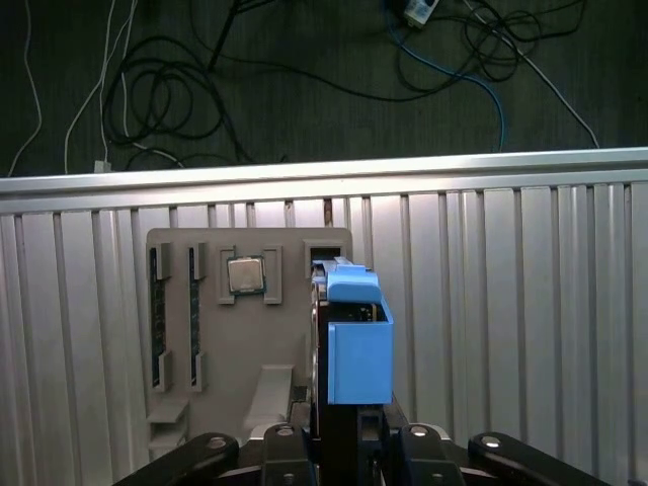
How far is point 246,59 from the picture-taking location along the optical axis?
4.041 ft

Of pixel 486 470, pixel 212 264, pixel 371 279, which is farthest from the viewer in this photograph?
pixel 212 264

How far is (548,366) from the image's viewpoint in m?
0.427

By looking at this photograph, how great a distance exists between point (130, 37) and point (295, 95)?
545 millimetres

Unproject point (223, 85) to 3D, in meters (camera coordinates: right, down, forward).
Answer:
(-0.312, -0.505, 1.234)

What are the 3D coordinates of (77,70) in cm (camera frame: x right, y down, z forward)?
(-77.0, -55.7, 123.7)

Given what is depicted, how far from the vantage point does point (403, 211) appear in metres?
0.420

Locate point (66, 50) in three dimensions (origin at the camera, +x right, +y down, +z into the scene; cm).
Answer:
(-80.5, -61.9, 123.6)

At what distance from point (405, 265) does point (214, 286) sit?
19.8 centimetres

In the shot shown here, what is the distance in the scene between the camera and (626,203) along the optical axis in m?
0.425

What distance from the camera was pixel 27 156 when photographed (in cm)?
124.5

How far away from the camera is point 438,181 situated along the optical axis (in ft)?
1.364

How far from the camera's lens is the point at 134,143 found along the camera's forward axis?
124.1 cm

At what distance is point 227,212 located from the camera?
1.351ft

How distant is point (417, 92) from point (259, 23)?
53.4cm

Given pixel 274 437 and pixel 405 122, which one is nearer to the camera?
pixel 274 437

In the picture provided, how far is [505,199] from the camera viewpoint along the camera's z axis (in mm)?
419

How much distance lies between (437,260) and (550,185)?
14.3cm

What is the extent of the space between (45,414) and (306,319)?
0.964ft

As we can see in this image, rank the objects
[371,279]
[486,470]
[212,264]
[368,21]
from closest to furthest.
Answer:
1. [486,470]
2. [371,279]
3. [212,264]
4. [368,21]

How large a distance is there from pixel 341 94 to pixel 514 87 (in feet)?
1.800

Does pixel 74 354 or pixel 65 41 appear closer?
pixel 74 354

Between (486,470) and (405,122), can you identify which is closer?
(486,470)
